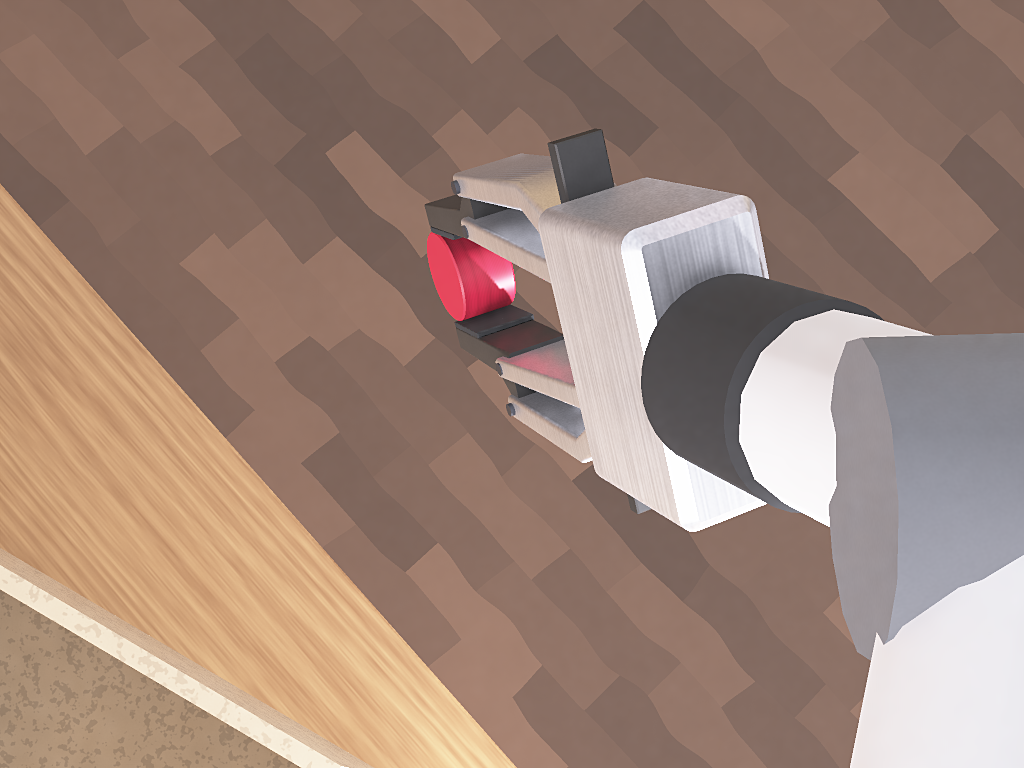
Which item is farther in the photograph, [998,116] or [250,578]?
[998,116]

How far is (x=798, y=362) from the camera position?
331 millimetres

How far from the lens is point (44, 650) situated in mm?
829

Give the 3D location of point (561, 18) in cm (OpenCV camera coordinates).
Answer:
(5.9, -43.3, 184.6)

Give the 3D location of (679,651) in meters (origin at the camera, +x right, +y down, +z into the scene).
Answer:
(0.177, 0.283, 1.648)

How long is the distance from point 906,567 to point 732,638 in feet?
4.659

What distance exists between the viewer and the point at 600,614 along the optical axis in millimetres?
1660

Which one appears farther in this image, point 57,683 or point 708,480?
point 57,683

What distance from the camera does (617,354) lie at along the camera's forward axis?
16.07 inches

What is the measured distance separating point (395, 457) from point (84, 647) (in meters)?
0.886

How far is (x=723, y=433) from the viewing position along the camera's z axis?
349 millimetres

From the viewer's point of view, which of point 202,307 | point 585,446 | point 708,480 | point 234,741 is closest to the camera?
point 708,480

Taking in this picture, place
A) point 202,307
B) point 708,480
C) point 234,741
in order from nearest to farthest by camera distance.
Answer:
point 708,480
point 234,741
point 202,307

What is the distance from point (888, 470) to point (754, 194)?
1550mm

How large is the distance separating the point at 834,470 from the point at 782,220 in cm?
149.8

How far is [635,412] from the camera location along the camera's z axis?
41.0 cm

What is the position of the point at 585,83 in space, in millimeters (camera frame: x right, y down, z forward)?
(86, -352, 1823)

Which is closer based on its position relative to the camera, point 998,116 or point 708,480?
point 708,480

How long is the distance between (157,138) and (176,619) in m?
1.084

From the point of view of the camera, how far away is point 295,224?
178.1 centimetres

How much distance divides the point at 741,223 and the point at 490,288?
179 millimetres

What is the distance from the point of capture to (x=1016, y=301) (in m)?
1.746

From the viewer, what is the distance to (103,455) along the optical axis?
860mm
